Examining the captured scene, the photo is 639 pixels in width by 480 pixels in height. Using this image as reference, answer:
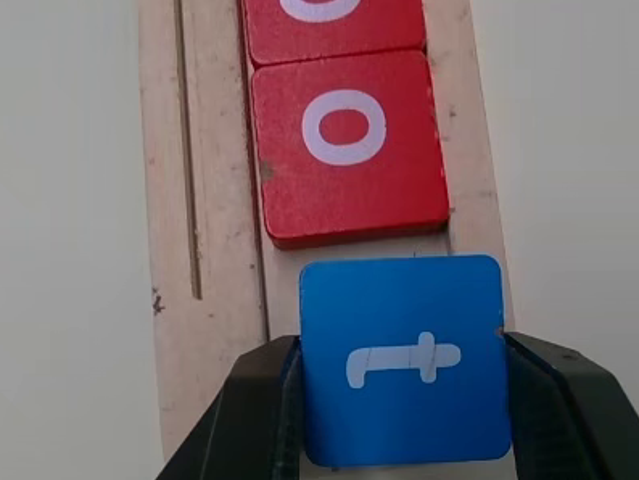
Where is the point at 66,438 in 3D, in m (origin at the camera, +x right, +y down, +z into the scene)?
(-0.043, 0.034, 0.106)

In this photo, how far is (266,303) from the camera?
107mm

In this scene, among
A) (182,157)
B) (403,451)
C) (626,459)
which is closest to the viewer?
(626,459)

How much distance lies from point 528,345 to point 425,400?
1.6 centimetres

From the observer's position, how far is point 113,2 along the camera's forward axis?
0.124 m

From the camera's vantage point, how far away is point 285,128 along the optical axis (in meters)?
0.106

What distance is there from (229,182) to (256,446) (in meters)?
0.056

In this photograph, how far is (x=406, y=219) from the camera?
10.3 centimetres

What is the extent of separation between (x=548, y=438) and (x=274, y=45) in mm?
75

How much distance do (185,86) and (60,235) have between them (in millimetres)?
35

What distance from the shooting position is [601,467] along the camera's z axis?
0.202 feet

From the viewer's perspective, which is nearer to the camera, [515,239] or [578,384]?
[578,384]

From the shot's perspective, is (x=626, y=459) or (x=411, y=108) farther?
(x=411, y=108)

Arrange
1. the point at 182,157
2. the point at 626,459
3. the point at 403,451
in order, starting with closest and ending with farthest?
the point at 626,459 → the point at 403,451 → the point at 182,157

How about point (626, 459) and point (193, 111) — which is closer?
point (626, 459)

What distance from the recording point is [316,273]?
9.3 cm

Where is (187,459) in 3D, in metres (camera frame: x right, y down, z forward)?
(-0.014, 0.024, 0.066)

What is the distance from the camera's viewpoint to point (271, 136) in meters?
0.106

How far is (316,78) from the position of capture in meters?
0.108

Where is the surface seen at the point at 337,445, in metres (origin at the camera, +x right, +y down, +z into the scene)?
(0.003, 0.029, 0.089)

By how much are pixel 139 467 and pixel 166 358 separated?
0.062ft

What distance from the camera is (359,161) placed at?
10.5cm
